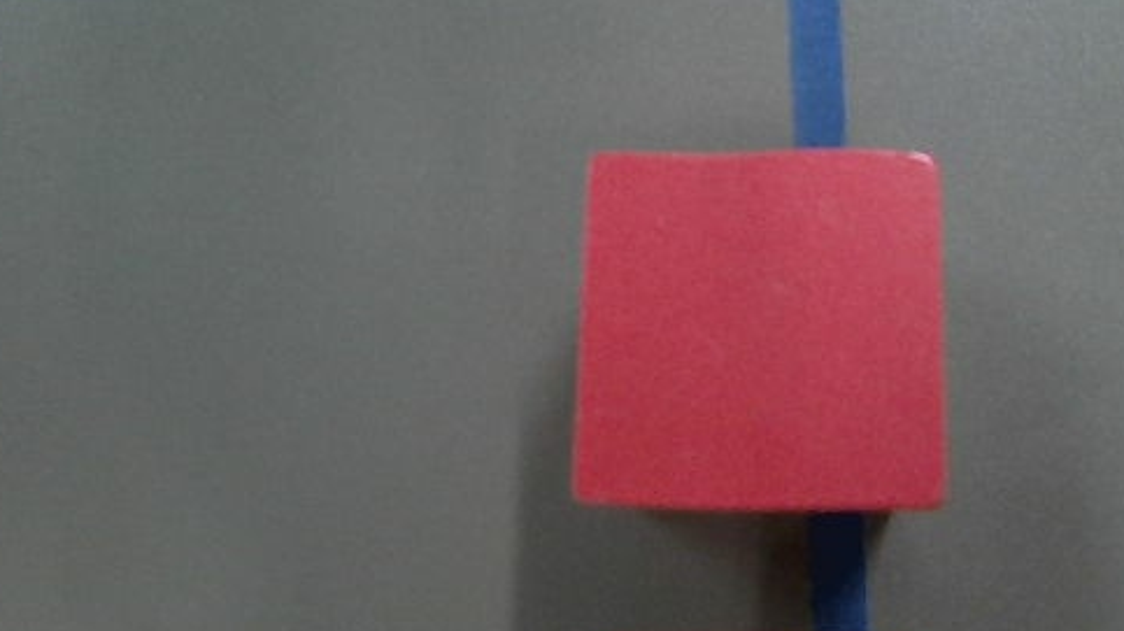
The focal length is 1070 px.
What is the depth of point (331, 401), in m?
0.202
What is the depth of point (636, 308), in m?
0.151
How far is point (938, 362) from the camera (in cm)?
14.7
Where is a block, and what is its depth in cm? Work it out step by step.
Location: (762, 320)
Edges: (582, 330), (941, 330)
Size in the image = 941 - 582 = 359 px
Real size ~ 5.0 cm
Depth = focal length * real size / size in the image = 1070 * 5.0 / 359 = 14.9 cm
